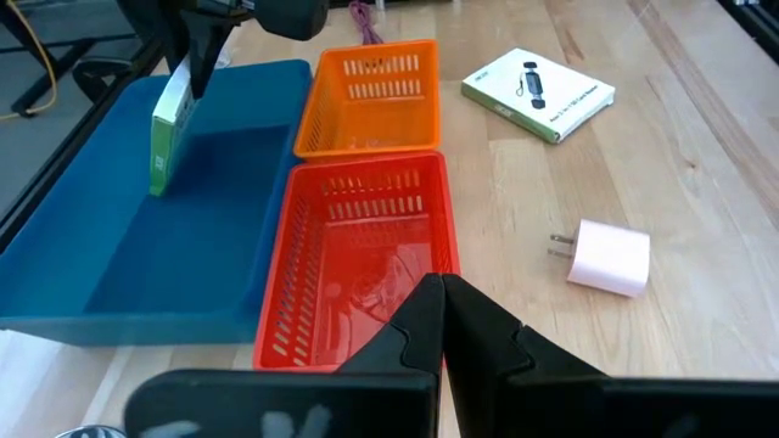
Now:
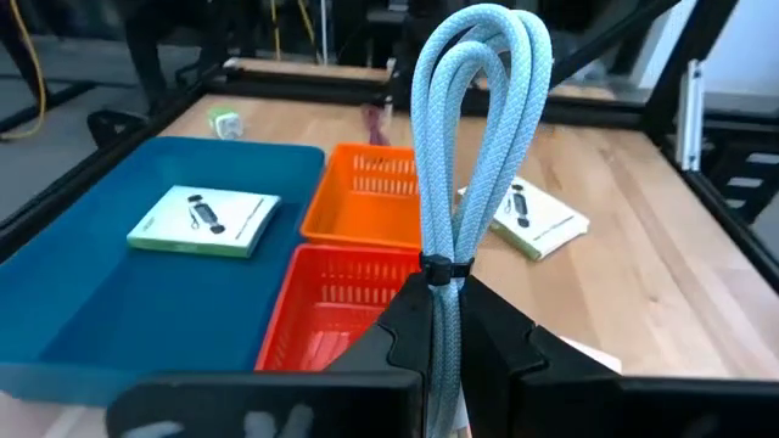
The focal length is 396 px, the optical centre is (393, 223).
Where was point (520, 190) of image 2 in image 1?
[533, 67]
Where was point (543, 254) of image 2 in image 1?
[563, 135]
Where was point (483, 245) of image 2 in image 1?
[496, 137]
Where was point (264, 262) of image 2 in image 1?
[268, 188]
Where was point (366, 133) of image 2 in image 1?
[359, 34]
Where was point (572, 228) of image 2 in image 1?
[595, 100]
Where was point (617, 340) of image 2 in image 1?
[648, 214]
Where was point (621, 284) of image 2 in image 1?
[653, 153]
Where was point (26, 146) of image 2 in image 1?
[50, 117]
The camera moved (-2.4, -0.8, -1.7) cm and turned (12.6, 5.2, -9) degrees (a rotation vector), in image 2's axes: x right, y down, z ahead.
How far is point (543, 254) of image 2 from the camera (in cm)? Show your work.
Same point in image 1: (563, 135)
Lens distortion: small
Without the rotation = (563, 135) rotated by (-12.6, -5.2, 9) degrees = (524, 248)
Parallax in x = 524 − 543 = -19 px
Pixels from centre = 524 − 393 = 131 px
Depth = (focal length × move right − pixels from centre × move ahead) ÷ parallax = (396 × (-2.4) − 131 × (-1.7)) ÷ (-19) = (-950.4 − (-222.7)) ÷ (-19) = -727.7 ÷ (-19) = 38.3 cm
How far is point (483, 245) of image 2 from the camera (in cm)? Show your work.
Same point in image 1: (496, 137)
Lens distortion: small
Without the rotation = (496, 137) rotated by (-12.6, -5.2, 9) degrees = (462, 240)
Parallax in x = 462 − 483 = -21 px
Pixels from centre = 462 − 393 = 69 px
Depth = (focal length × move right − pixels from centre × move ahead) ÷ parallax = (396 × (-2.4) − 69 × (-1.7)) ÷ (-21) = (-950.4 − (-117.3)) ÷ (-21) = -833.1 ÷ (-21) = 39.7 cm
